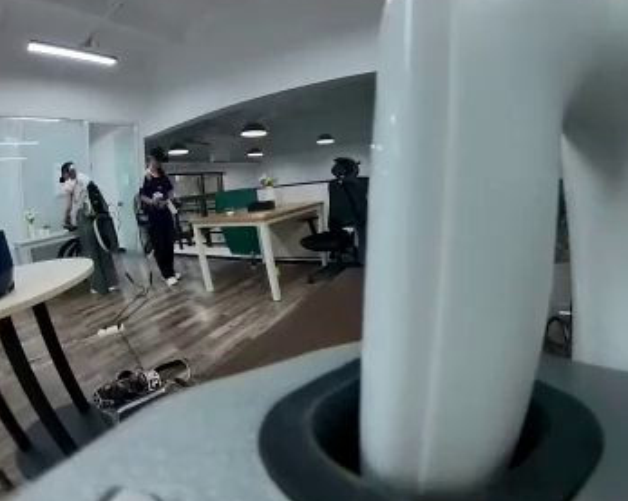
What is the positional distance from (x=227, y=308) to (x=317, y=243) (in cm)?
101.2

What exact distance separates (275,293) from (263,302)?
0.149 meters

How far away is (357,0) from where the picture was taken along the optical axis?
2319mm

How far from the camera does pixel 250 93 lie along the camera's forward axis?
3.339 metres

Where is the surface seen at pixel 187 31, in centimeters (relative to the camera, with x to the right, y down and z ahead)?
(-228.7, -323.8, 364.9)

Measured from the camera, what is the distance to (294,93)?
3123mm

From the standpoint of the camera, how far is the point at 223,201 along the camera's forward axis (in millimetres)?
3929

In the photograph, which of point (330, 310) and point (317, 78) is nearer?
point (330, 310)

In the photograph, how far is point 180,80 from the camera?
397.8cm

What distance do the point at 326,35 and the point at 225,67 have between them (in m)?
1.600

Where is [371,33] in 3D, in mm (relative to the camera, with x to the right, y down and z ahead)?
(455, -2319, 2362)

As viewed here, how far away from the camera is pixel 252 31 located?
308.2 centimetres

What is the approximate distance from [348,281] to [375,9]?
10.301 feet

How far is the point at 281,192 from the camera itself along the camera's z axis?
3.311 metres

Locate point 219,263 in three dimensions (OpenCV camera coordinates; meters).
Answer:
(-1.396, 0.201, 4.297)

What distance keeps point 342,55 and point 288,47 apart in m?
0.765

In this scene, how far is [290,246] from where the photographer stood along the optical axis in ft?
11.578

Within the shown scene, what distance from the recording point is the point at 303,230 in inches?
130.73

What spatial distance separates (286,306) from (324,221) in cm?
113.4
